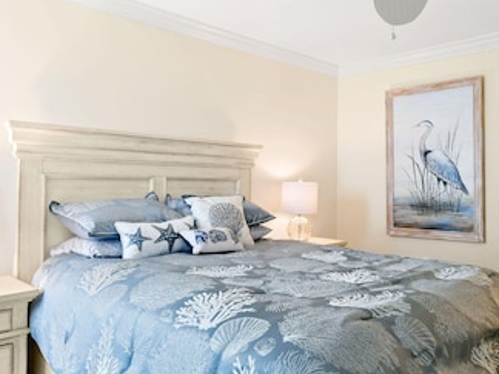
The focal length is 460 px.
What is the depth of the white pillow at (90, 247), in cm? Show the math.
Endpoints: (51, 249), (121, 251)
Physical span ≈ 38.2 cm
Span in pixels = √((121 - 51)² + (251 - 249)²) = 70 px
Distance from the camera = focal length · physical span / span in pixels = 460 · 38.2 / 70 = 251.0 cm
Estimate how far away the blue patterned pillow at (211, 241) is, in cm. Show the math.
Endpoints: (179, 232), (243, 248)
Physical span ≈ 38.2 cm
Span in pixels = √((243 - 179)² + (248 - 232)²) = 66 px
Distance from the camera = focal length · physical span / span in pixels = 460 · 38.2 / 66 = 266.2 cm
